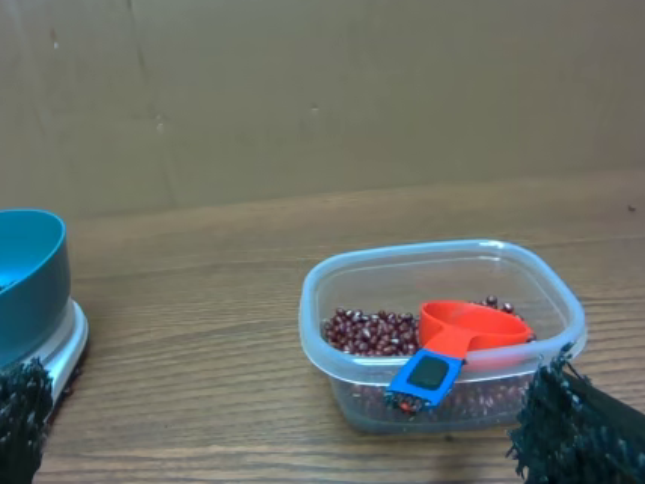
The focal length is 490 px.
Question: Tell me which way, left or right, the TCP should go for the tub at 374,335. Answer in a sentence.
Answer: To line up with the tub at 374,335, the gripper must shift right.

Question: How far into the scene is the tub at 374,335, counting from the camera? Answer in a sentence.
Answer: The tub at 374,335 appears at a camera distance of 337 millimeters.

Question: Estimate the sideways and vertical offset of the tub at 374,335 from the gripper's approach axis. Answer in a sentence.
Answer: The in-plane displacement from the gripper axis to the tub at 374,335 amounts to 56 millimeters right and 148 millimeters down.

